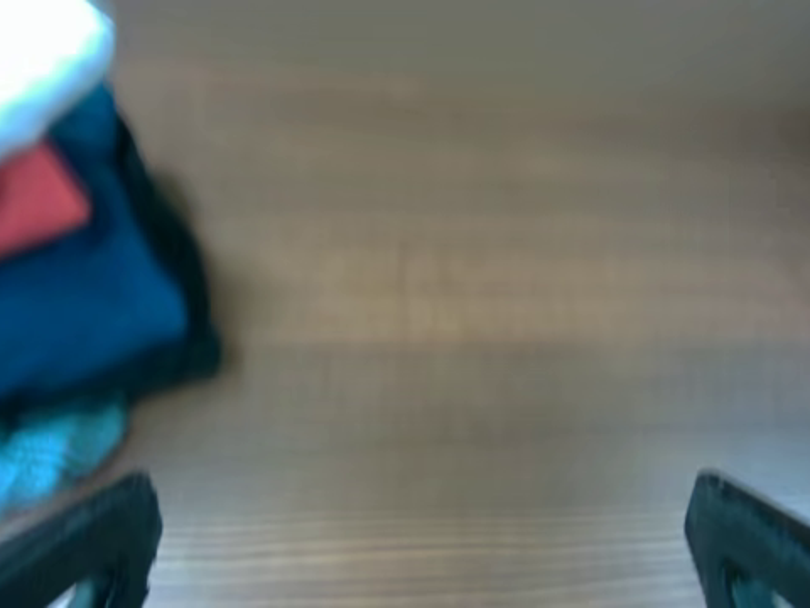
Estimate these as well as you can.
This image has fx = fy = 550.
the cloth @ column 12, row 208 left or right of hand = left
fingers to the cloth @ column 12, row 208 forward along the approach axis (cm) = 16.0
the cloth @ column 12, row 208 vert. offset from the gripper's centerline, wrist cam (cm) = 0.6 up
